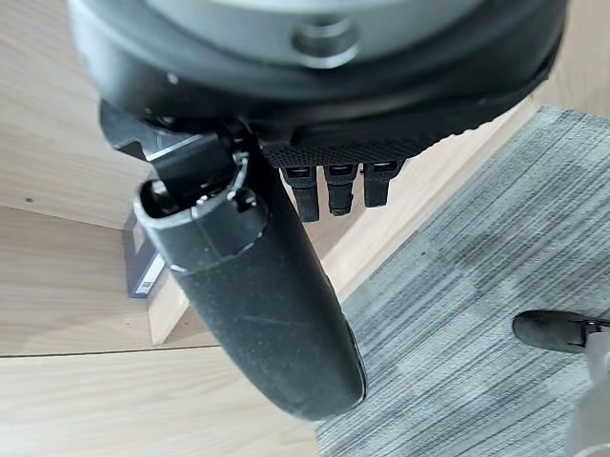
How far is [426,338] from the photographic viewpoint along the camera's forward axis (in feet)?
2.09

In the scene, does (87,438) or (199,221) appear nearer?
(199,221)

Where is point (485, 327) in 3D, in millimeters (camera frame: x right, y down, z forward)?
(359, 174, 569)

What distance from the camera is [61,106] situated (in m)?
0.52

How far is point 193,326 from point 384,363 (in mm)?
449

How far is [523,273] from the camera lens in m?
0.54

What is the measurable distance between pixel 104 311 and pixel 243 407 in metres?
0.34

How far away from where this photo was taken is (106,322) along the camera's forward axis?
545 mm

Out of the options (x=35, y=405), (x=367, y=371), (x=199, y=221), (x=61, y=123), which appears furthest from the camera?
(x=367, y=371)

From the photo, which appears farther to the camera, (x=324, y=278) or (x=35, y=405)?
(x=35, y=405)

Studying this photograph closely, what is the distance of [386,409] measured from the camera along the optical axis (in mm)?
668

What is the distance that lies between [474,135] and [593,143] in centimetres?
19.2

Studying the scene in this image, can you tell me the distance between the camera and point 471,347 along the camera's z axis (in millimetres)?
579

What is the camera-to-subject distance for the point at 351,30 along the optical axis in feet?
0.13

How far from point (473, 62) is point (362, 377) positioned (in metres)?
0.07

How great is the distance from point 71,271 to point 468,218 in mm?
820

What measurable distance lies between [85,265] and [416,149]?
2.338 feet

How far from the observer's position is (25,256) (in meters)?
0.54

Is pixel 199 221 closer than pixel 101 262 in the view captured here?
Yes

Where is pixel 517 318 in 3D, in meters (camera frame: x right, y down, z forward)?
(0.393, 0.147, 0.531)

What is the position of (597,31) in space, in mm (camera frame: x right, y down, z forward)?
(348, -245, 329)

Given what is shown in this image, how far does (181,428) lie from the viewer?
1.726 ft

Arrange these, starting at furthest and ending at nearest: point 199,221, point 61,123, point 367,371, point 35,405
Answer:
point 367,371 → point 61,123 → point 35,405 → point 199,221
